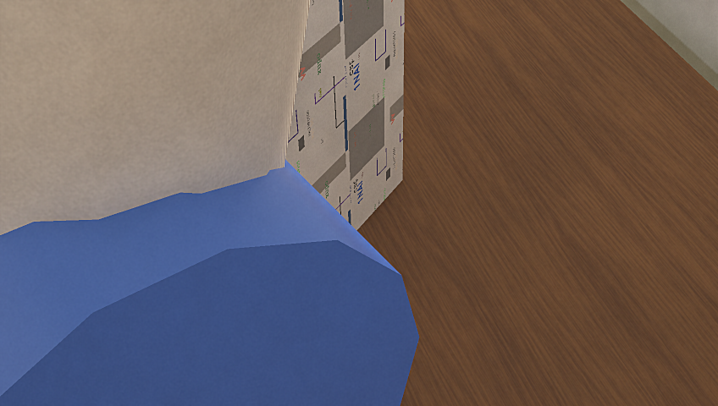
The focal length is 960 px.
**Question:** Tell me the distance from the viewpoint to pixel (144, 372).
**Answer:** 16.0cm

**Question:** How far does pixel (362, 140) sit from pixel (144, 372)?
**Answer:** 29.2cm

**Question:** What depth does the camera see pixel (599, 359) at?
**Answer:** 41.4cm

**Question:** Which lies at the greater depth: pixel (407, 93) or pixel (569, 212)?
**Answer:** Pixel (407, 93)

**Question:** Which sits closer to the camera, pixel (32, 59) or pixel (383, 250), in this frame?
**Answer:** Pixel (32, 59)

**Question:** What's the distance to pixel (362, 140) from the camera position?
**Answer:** 44.3cm

